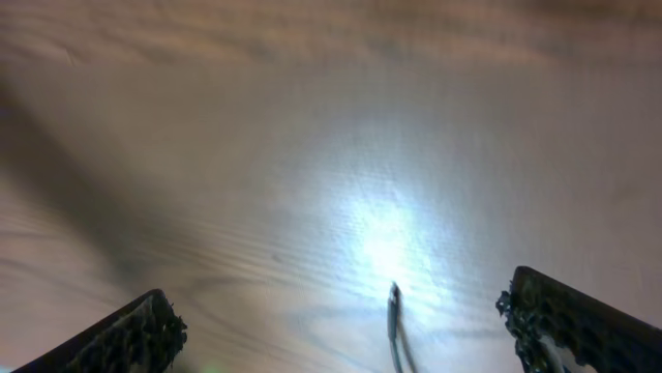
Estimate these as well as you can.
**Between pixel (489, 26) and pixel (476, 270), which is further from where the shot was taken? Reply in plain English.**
That's pixel (476, 270).

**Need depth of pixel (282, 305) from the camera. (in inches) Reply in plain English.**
Looks like 11.4 inches.

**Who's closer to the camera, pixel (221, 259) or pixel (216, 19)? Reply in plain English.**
Pixel (216, 19) is closer.

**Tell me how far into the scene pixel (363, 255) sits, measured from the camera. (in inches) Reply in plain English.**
It's roughly 9.8 inches from the lens.

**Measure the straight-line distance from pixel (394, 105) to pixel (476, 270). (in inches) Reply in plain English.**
Around 4.9 inches.

